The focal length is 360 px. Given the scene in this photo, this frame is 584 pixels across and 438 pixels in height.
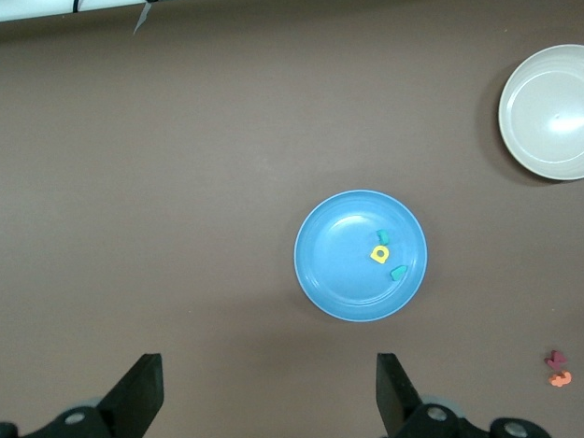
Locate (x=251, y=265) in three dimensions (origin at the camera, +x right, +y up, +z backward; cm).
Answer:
(-6.2, -7.3, -56.4)

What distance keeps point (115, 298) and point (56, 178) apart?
21.1 centimetres

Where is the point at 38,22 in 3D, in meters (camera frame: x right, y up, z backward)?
(-0.396, 0.307, -0.570)

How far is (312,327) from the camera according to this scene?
562 millimetres

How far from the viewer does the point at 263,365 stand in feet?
1.853

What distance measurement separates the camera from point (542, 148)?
54.4 cm

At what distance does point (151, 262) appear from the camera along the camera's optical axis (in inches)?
22.39

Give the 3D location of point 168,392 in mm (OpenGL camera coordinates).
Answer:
(-196, -277, -569)

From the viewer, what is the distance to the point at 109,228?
0.570 meters

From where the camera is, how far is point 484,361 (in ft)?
1.821

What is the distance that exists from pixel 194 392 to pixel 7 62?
0.599 metres

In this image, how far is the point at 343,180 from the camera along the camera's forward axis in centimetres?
55.9

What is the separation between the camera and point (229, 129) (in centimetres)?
56.3

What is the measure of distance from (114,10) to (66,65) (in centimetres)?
11.4

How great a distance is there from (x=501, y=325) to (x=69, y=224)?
69.6cm

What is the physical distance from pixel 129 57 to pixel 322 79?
0.304 m

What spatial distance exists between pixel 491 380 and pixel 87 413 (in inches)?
24.19

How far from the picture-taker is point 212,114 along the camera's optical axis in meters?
0.564
